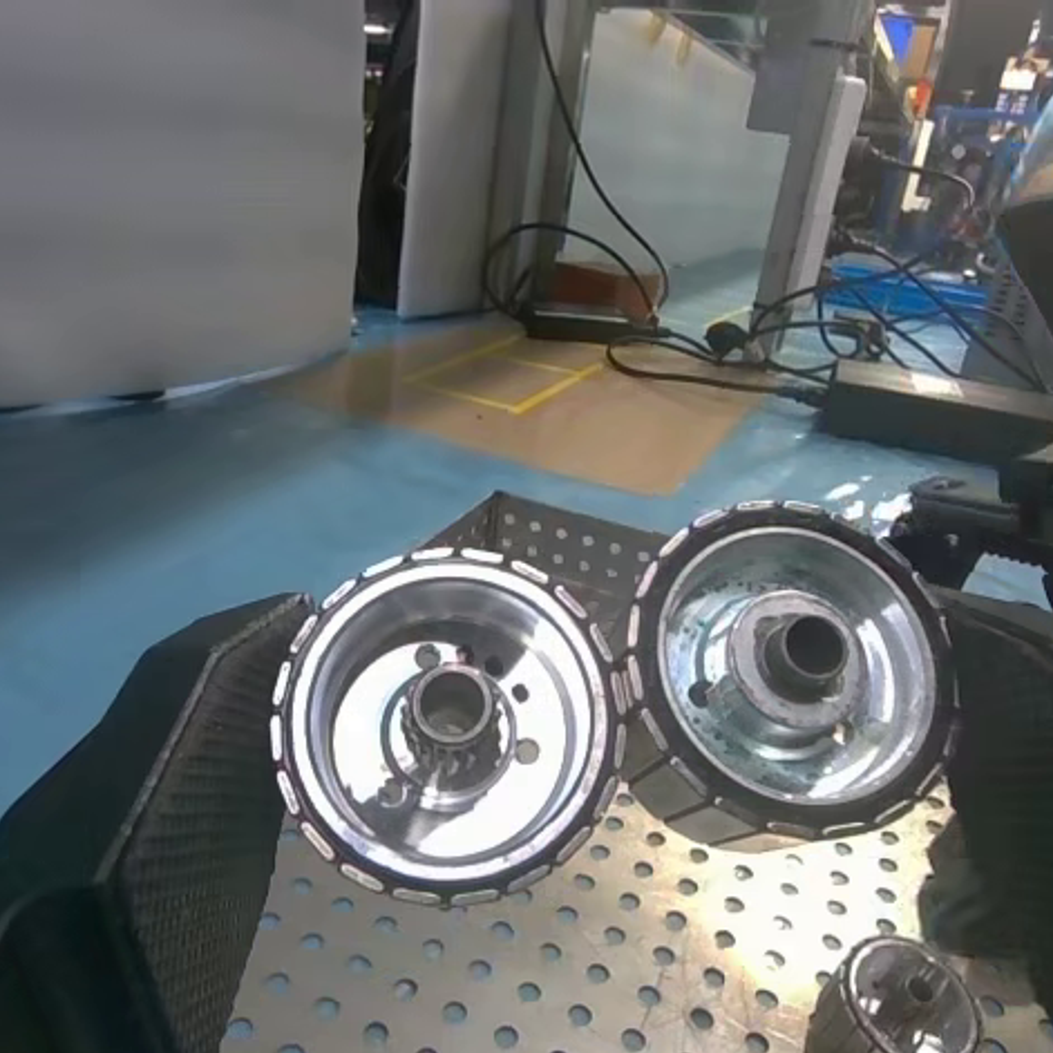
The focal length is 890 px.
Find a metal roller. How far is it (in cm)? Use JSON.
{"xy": [448, 721], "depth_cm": 8.9}
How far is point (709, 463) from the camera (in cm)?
61.6
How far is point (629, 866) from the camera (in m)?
0.270
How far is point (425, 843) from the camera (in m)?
0.087
